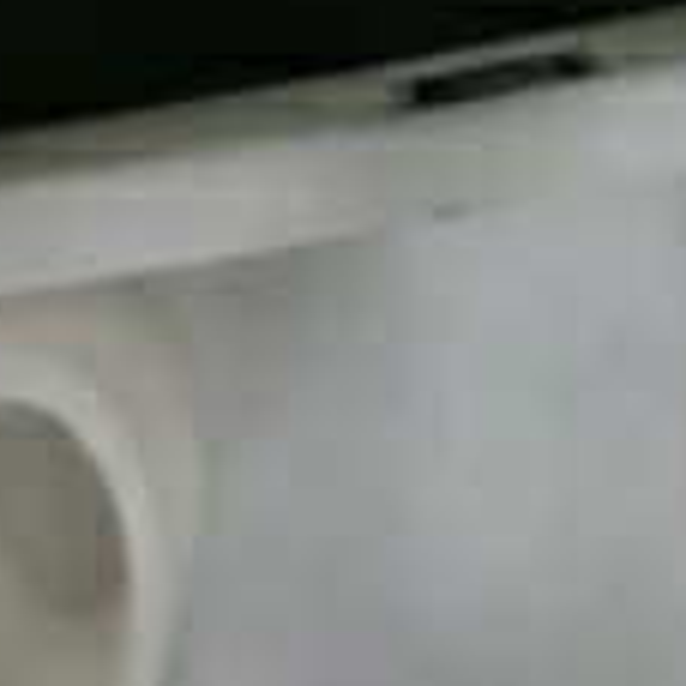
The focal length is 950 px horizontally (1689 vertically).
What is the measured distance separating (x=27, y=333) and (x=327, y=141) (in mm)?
35

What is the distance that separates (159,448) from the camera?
0.112 meters

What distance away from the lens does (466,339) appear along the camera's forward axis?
0.416ft

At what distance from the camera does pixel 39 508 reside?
0.130 metres

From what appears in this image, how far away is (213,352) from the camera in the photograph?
5.04 inches

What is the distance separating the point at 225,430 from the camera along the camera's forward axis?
130 mm

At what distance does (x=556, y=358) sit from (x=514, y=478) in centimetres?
1.1

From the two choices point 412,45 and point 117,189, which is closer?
point 117,189

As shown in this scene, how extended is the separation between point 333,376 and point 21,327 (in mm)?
41

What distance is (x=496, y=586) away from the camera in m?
0.132

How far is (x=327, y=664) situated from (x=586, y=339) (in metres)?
0.044

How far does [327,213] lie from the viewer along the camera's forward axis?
9.9 centimetres

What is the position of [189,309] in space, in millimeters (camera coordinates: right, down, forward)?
(-20, -2, 127)

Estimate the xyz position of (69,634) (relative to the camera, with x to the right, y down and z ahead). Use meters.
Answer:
(-0.037, 0.022, 0.129)

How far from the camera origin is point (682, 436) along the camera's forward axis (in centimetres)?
12.8

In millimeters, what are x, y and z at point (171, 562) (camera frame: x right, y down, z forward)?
(-20, 14, 112)

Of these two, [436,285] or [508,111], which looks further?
[436,285]

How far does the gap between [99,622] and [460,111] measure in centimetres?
6.4

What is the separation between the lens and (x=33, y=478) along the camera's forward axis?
129mm

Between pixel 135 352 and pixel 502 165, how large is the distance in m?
0.046

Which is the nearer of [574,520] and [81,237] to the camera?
[81,237]
